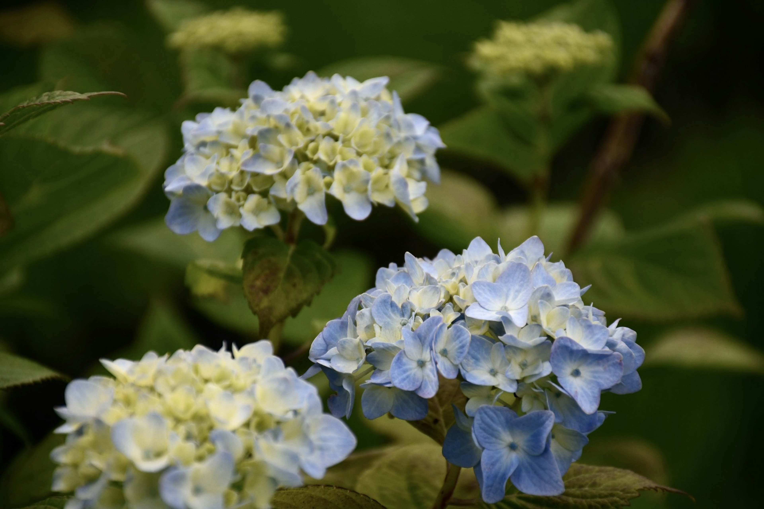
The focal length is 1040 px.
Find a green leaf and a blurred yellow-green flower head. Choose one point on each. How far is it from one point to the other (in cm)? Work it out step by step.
Green leaf: at (658, 274), depth ≈ 63.4 cm
Blurred yellow-green flower head: at (539, 49), depth ≈ 55.9 cm
Difference across the image ≈ 14.8 cm
Depth difference = 63.4 - 55.9 = 7.5 cm
Distance = √(difference across the image² + depth difference²) = √(14.8² + 7.5²) = 16.6 cm
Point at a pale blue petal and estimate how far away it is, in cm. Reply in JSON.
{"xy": [496, 473], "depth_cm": 34.9}
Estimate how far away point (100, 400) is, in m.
0.33
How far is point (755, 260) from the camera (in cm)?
85.4
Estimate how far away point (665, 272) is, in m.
0.63
